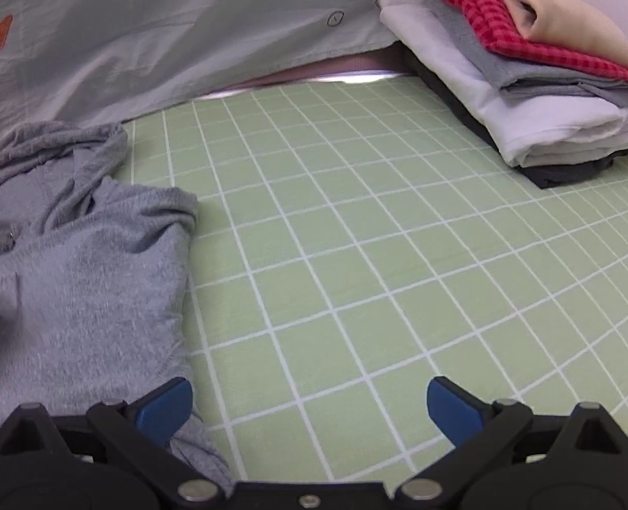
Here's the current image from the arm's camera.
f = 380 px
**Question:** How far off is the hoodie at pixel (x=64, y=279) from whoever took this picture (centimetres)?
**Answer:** around 21.7 cm

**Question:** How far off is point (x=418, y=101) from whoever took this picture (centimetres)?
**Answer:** around 46.1 cm

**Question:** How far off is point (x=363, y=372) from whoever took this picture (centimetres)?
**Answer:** around 19.7 cm

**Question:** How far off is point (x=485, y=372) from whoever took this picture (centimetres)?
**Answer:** around 19.6 cm

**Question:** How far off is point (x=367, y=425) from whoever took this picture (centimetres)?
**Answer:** around 17.6 cm

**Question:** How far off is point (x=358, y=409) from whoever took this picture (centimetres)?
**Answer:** around 18.2 cm

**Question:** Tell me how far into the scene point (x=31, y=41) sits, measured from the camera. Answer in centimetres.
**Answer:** around 30.8 cm

